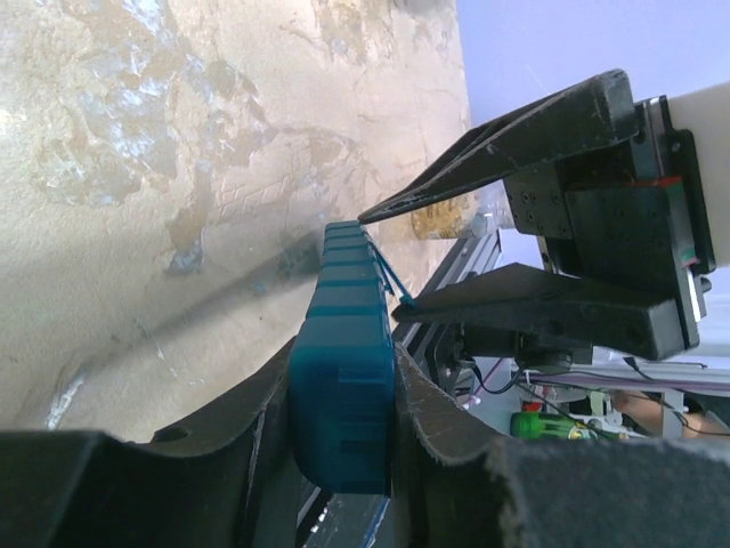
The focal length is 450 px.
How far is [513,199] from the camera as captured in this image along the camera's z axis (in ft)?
0.75

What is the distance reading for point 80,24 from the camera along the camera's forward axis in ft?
0.51

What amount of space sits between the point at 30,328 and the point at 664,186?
208 millimetres

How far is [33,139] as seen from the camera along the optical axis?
0.14m

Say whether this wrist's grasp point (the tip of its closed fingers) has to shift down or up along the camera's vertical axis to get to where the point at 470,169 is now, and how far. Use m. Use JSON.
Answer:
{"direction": "up", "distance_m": 0.068}

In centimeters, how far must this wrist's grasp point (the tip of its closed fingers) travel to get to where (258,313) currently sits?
10.0

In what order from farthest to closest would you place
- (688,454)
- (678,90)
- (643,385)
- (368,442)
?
(643,385)
(678,90)
(368,442)
(688,454)

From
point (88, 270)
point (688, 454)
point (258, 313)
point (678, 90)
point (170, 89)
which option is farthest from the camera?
point (678, 90)

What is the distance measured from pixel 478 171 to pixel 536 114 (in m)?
0.03

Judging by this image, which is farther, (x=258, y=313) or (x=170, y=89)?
(x=258, y=313)

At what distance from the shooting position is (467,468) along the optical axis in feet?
0.12

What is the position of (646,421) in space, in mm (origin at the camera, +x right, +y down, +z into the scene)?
(497, 262, 799)

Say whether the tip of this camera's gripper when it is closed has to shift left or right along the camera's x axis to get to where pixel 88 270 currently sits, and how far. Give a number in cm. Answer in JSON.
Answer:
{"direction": "left", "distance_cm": 9.2}

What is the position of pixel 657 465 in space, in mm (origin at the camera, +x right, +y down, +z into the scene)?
(21, 14, 33)

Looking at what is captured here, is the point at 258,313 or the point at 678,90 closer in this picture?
the point at 258,313

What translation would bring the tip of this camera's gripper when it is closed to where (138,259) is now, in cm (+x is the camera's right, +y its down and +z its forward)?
(-8.3, -3.1, 2.4)

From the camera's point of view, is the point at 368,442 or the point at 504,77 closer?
the point at 368,442

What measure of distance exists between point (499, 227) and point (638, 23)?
0.39 metres

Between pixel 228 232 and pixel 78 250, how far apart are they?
0.239 ft

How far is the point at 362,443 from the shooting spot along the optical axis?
101 mm

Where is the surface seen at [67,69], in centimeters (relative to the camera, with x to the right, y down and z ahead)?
(-10.4, -7.1, 15.0)

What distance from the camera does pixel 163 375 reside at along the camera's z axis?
181 millimetres

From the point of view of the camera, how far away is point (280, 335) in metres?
0.25

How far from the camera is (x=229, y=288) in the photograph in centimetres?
21.5

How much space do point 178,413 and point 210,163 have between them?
0.11 m

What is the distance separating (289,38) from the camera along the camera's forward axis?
0.26 meters

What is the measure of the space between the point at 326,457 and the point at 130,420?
4.18 inches
